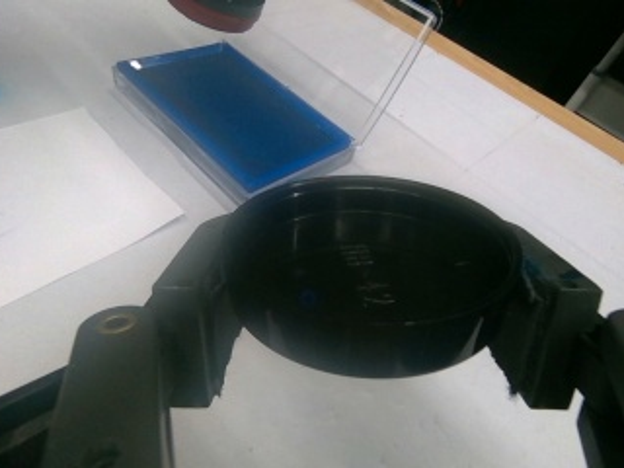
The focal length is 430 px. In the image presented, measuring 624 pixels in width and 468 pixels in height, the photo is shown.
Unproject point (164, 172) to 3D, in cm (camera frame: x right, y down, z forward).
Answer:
(-8.0, -3.4, 23.3)

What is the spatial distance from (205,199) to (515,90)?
0.386 meters

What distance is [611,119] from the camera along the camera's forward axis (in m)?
1.441

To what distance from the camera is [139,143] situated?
245 millimetres

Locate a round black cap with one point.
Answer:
(373,268)

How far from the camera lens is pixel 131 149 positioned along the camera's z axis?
0.788 ft

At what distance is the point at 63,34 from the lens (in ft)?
0.987

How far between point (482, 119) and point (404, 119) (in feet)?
0.257

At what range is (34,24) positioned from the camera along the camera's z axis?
11.88 inches

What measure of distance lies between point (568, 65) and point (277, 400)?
1.715m

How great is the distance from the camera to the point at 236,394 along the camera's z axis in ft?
0.536

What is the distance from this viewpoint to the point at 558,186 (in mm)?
314

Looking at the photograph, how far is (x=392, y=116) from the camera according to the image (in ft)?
1.072

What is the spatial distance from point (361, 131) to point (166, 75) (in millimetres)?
134

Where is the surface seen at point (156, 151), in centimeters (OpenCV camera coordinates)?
(-8.8, -4.7, 24.3)

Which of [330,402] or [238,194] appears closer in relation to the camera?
[330,402]

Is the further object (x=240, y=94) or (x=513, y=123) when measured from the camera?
(x=513, y=123)

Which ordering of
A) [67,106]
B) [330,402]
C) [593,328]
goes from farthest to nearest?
1. [67,106]
2. [330,402]
3. [593,328]
